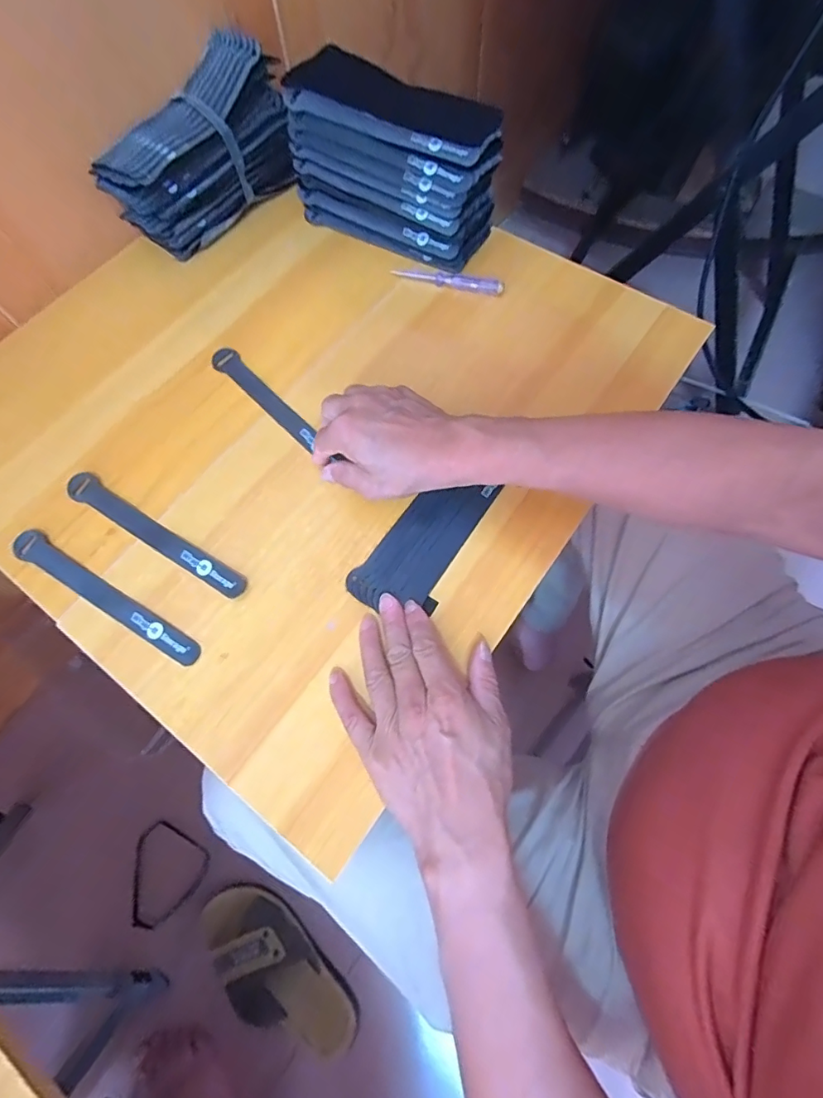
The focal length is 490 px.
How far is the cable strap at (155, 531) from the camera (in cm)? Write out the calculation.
Edge pixels: (70, 479), (245, 589)
True size ≈ 17.8 cm
Apparent size = √((245 - 70)² + (589 - 479)²) = 207 px
Depth = focal length · true size / apparent size = 490 · 17.8 / 207 = 42.1 cm
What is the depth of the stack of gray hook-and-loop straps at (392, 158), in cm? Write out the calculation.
Edge pixels: (282, 80), (502, 159)
True size ≈ 24.0 cm
Apparent size = √((502 - 282)² + (159 - 80)²) = 234 px
Depth = focal length · true size / apparent size = 490 · 24.0 / 234 = 50.3 cm
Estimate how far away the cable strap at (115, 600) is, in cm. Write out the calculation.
Edge pixels: (16, 537), (199, 656)
True size ≈ 18.0 cm
Apparent size = √((199 - 16)² + (656 - 537)²) = 218 px
Depth = focal length · true size / apparent size = 490 · 18.0 / 218 = 40.5 cm
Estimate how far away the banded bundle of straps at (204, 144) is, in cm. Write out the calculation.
Edge pixels: (276, 61), (127, 222)
True size ≈ 23.2 cm
Apparent size = √((276 - 127)² + (222 - 61)²) = 219 px
Depth = focal length · true size / apparent size = 490 · 23.2 / 219 = 51.9 cm
